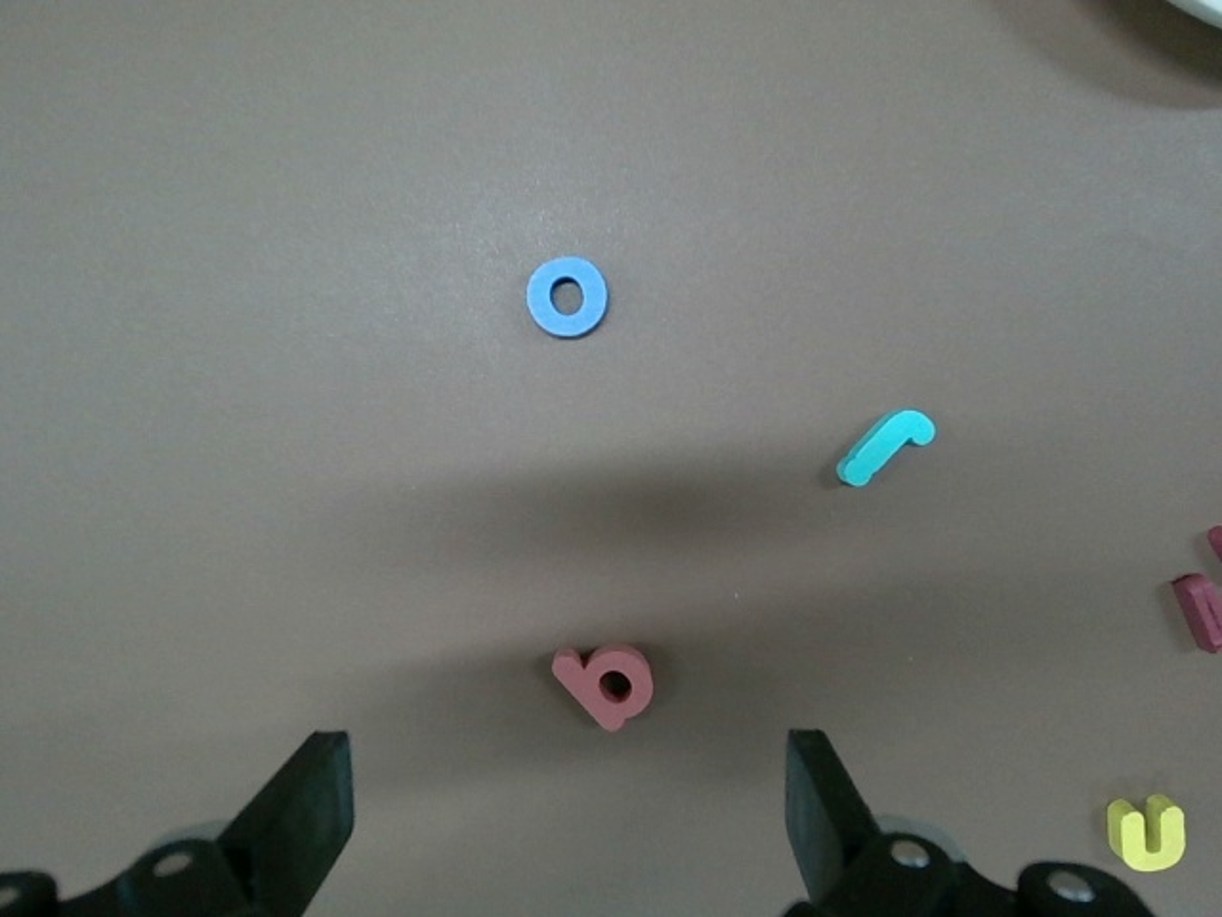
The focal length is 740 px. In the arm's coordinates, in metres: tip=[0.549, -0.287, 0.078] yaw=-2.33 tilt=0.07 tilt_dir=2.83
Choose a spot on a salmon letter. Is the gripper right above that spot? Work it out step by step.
Salmon letter: at (604, 684)
Where the gripper would land: (578, 613)
Gap right in the picture: about 0.009 m
Gap up in the picture: about -0.025 m
Picture right, in the arm's axes = (cos(yaw), sin(yaw)) = (cos(-2.33), sin(-2.33)) = (-0.688, -0.725)
Picture up, in the arm's axes = (-sin(yaw), cos(yaw)) = (0.725, -0.688)
Move = gap right * picture right + gap up * picture up = 0.009 * (-0.688, -0.725) + (-0.025) * (0.725, -0.688) = (-0.024, 0.011) m
New position = tip + move = (0.549, -0.287) + (-0.024, 0.011) = (0.525, -0.276) m
Length of the move = sqrt((-0.024)^2 + 0.011^2) = 0.026 m
Lined up (within 0.02 m)? 0.026 >= 0.02, so no
